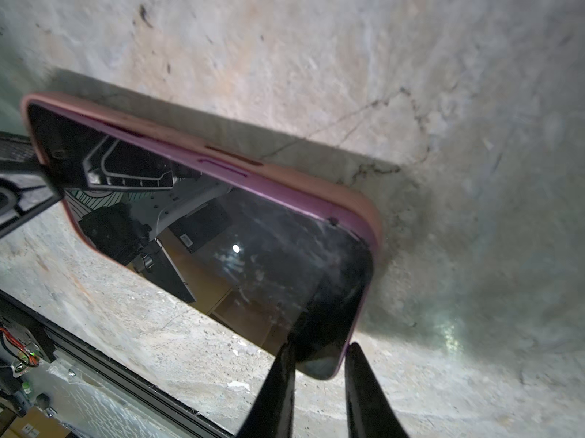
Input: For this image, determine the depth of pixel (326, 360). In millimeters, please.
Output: about 86 millimeters
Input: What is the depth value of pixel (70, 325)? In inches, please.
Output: about 10.6 inches
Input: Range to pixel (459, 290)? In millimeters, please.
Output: about 74 millimeters
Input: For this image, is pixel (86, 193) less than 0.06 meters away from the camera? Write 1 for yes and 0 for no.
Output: 0
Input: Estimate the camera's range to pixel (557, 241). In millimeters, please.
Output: about 56 millimeters
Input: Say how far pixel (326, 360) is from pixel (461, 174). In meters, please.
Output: about 0.070 meters
